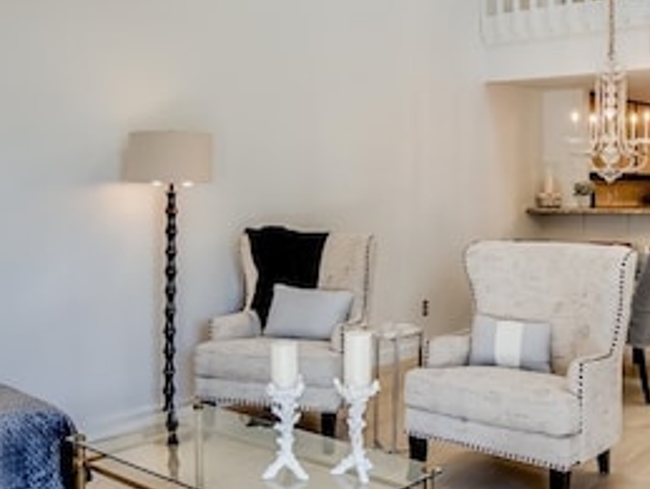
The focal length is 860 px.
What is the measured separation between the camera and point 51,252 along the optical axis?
3.99 metres

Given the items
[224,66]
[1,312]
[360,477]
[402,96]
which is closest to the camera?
[360,477]

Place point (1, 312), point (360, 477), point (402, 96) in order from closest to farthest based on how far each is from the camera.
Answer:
point (360, 477)
point (1, 312)
point (402, 96)

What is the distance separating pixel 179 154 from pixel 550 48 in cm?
319

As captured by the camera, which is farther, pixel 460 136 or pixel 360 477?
pixel 460 136

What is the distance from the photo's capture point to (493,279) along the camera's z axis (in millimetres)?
3958

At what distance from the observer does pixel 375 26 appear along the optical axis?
18.0ft

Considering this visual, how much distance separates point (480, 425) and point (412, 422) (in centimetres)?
32

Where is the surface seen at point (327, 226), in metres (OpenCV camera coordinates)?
(0.02, -0.12, 5.27)

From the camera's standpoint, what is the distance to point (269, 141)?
16.1ft

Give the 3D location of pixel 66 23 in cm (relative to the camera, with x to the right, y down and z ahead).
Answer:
(-120, -104, 395)

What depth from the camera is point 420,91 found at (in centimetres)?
583

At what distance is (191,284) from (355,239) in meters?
0.90

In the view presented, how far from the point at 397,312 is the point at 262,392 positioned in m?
1.99

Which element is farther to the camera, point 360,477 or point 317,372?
point 317,372

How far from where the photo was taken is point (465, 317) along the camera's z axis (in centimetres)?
644

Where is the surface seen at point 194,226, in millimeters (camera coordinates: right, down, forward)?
(-688, -103, 4569)

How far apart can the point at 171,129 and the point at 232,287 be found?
942 mm

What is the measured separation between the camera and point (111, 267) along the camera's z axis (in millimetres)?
4231

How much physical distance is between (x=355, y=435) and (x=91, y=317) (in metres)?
1.92

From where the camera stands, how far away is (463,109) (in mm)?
6207

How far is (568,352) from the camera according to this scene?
3688mm

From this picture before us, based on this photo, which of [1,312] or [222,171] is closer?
[1,312]
